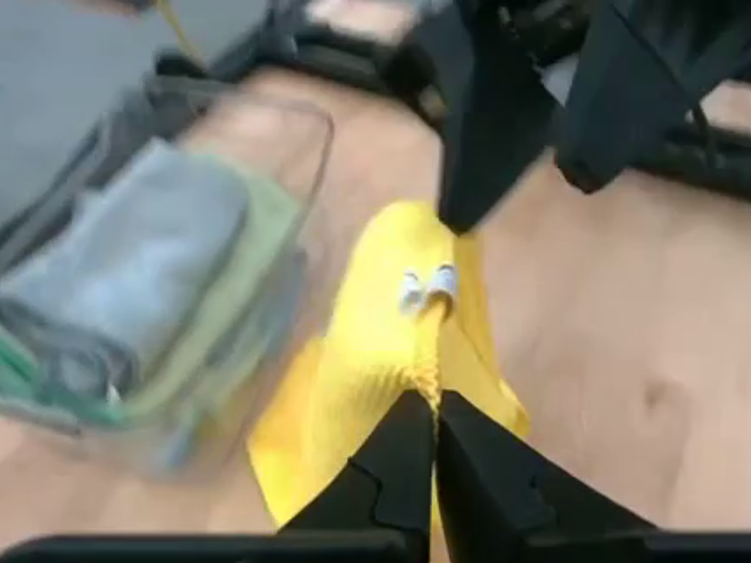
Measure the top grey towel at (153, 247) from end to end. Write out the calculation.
Physical size ≈ 17.4 cm
Edges: (39, 362), (231, 170)
Size in pixels = √((231 − 39)² + (362 − 170)²) = 272 px
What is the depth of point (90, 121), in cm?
199.6
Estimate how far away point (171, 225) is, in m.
0.353
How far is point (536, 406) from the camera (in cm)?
37.0
